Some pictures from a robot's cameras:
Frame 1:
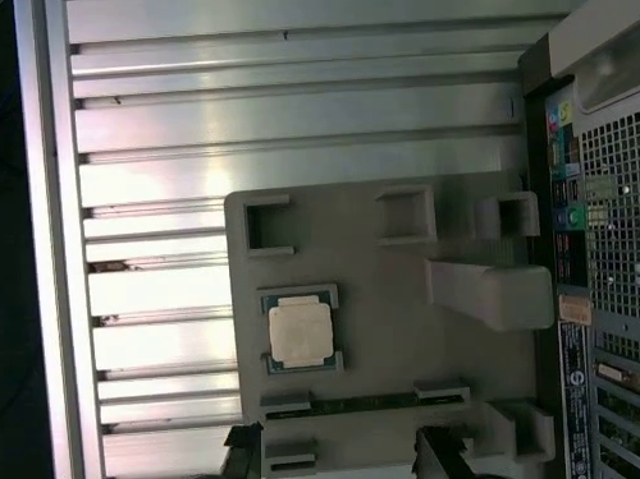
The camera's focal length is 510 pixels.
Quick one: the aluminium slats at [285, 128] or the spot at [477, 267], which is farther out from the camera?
the aluminium slats at [285, 128]
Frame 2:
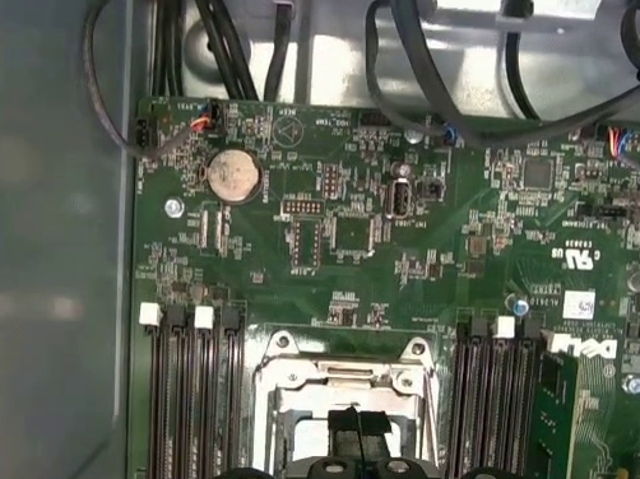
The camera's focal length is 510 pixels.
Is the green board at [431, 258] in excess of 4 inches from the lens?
yep
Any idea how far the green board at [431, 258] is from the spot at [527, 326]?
1.8 inches
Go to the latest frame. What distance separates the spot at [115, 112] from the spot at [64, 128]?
1.6 inches
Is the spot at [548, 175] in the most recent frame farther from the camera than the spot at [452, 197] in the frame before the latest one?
nope
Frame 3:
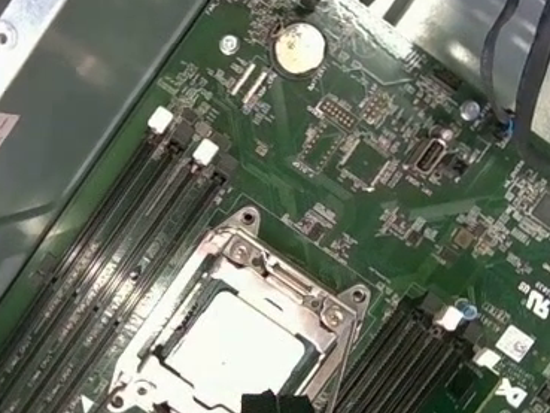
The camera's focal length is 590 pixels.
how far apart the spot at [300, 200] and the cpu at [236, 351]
2.6 inches
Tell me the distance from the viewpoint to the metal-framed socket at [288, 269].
9.5 inches
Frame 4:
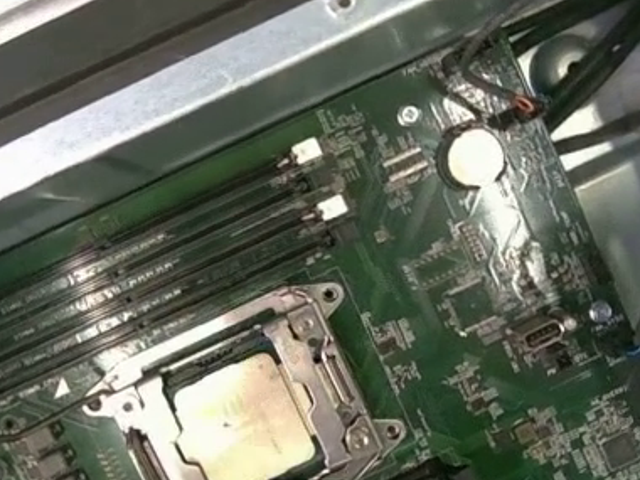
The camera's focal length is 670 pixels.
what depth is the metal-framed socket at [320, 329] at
9.5 inches
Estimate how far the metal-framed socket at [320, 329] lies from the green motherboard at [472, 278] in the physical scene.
2.3 inches
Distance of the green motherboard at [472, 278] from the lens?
9.9 inches
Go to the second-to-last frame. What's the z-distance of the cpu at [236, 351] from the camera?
9.5 inches
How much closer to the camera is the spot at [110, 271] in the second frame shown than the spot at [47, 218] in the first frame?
6.4 inches
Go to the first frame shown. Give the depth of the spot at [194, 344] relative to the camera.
14.4 inches
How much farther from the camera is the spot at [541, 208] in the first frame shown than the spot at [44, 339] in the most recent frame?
5.1 inches
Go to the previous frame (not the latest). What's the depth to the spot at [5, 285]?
9.3 inches
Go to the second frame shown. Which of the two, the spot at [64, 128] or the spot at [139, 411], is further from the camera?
the spot at [139, 411]
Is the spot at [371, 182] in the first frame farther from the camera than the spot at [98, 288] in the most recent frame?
yep
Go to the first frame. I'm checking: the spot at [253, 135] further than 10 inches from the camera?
yep
